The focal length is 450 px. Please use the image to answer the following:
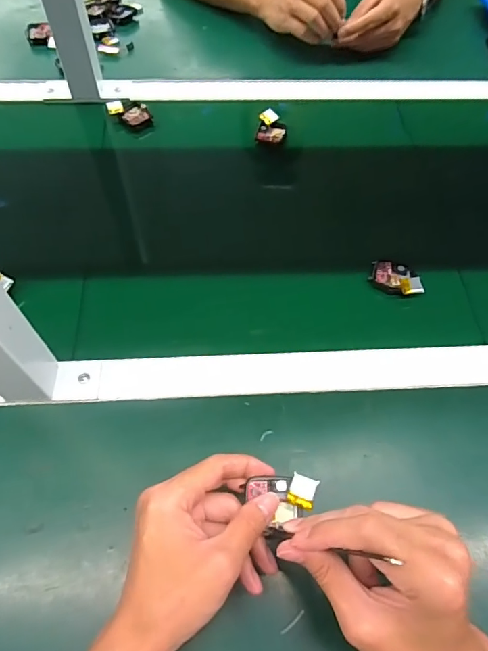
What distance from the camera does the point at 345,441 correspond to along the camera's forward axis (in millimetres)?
393

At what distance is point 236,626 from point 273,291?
32.9 cm

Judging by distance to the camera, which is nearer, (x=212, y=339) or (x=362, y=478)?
(x=362, y=478)

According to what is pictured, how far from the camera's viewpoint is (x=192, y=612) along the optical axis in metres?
0.26

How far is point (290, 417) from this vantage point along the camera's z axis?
0.41 meters

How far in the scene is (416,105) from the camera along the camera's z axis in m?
0.63

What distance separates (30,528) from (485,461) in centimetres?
37.8

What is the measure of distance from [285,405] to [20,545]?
238 millimetres

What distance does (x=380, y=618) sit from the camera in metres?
0.26

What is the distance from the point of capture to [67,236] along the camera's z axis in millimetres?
824

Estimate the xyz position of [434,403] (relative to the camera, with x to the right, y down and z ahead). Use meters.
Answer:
(0.173, 0.071, 0.407)

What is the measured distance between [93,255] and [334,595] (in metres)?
0.75

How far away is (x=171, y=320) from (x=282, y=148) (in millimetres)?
278

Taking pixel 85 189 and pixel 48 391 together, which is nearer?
pixel 48 391

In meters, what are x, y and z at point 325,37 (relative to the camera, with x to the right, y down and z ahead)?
(0.118, -0.418, 0.653)

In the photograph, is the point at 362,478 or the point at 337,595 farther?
the point at 362,478

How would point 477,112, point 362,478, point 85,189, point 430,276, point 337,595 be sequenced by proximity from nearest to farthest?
1. point 337,595
2. point 362,478
3. point 430,276
4. point 477,112
5. point 85,189

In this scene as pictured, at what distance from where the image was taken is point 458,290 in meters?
0.49

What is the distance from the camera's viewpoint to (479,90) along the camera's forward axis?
65.8 centimetres

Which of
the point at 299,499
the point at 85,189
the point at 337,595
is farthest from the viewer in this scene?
the point at 85,189

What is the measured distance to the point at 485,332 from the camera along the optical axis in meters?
0.47

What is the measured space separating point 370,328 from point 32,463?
0.36 m

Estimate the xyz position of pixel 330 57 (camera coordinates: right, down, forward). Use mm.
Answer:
(145, -447, 748)
